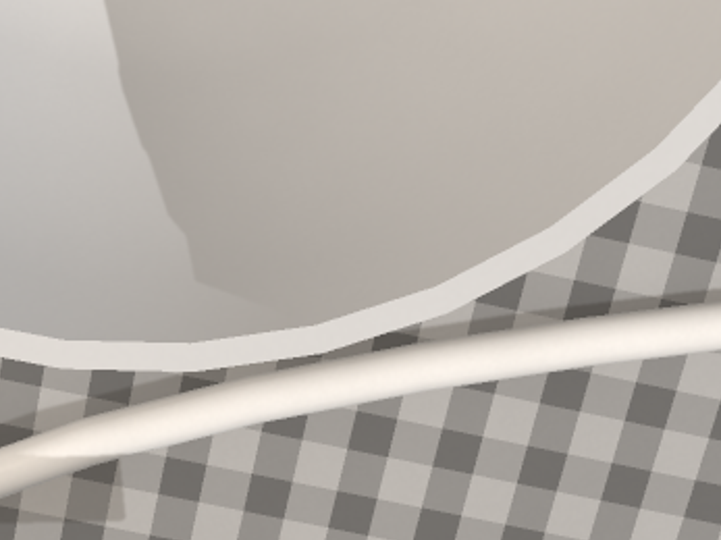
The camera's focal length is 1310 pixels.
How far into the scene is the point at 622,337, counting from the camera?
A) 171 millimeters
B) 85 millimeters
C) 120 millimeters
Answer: A)
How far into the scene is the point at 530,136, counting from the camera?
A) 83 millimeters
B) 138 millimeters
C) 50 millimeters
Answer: B)
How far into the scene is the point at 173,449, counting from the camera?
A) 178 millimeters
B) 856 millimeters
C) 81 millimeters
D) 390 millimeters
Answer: A)
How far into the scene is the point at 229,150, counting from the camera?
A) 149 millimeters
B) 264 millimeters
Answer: A)
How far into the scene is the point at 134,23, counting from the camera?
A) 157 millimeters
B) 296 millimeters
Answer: A)
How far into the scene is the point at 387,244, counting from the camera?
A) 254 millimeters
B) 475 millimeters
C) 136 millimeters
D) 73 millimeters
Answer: C)
